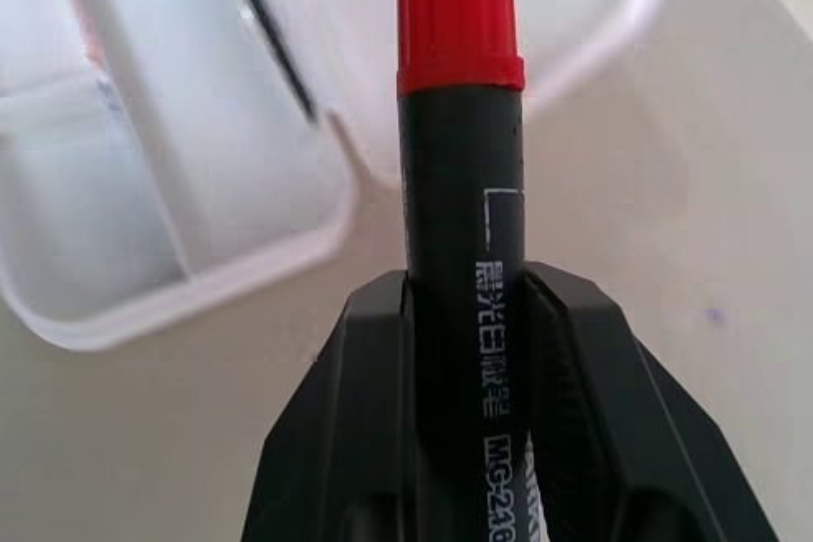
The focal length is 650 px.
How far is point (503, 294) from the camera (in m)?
0.09
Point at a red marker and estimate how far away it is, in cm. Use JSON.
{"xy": [461, 76], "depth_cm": 8.9}
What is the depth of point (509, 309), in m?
0.09
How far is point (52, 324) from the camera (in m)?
0.16
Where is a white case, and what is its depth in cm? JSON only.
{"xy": [149, 175], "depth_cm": 17.6}
